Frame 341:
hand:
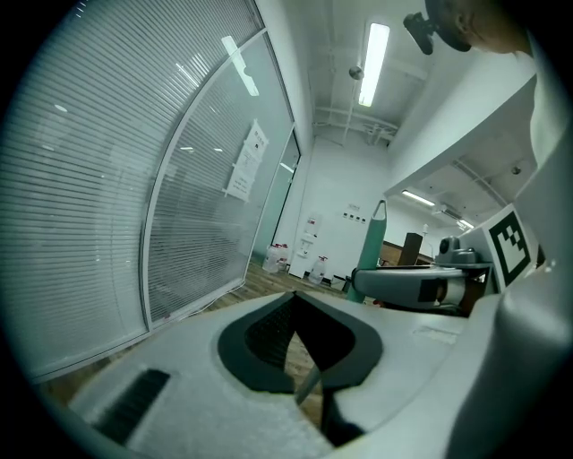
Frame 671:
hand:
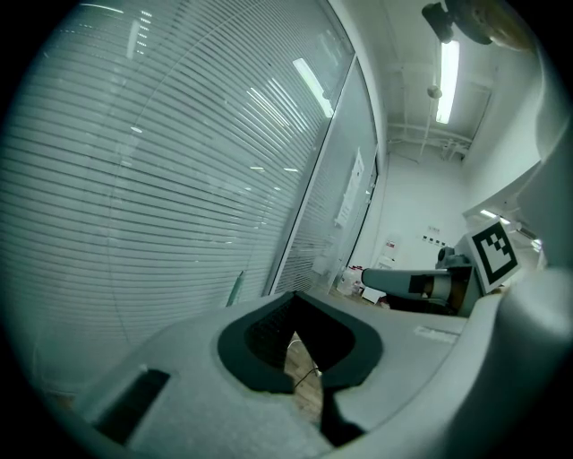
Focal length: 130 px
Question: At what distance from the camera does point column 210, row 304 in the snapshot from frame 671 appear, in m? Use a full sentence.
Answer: From the lens, point column 210, row 304 in the snapshot from frame 671 is about 0.43 m away.

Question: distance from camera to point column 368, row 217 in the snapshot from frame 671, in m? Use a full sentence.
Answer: Along the camera's viewing axis, point column 368, row 217 in the snapshot from frame 671 is 2.48 m out.

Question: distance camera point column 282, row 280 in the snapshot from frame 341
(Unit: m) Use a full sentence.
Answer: Seen from the camera, point column 282, row 280 in the snapshot from frame 341 lies at a depth of 2.14 m.

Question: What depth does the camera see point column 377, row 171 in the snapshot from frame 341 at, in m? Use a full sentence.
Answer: From the lens, point column 377, row 171 in the snapshot from frame 341 is about 2.52 m away.

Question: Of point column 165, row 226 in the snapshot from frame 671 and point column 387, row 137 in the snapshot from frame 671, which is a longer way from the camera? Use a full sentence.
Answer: Between point column 165, row 226 in the snapshot from frame 671 and point column 387, row 137 in the snapshot from frame 671, the more distant from the lens is point column 387, row 137 in the snapshot from frame 671.

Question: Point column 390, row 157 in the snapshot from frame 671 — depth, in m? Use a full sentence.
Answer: The z-distance from the camera to point column 390, row 157 in the snapshot from frame 671 is 2.43 m.

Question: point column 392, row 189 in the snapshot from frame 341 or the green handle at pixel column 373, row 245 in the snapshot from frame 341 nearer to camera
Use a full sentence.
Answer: Between point column 392, row 189 in the snapshot from frame 341 and the green handle at pixel column 373, row 245 in the snapshot from frame 341, the one that comes first in depth is the green handle at pixel column 373, row 245 in the snapshot from frame 341.

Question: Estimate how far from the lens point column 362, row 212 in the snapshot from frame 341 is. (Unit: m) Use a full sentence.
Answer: The camera sees point column 362, row 212 in the snapshot from frame 341 at a depth of 2.56 m.

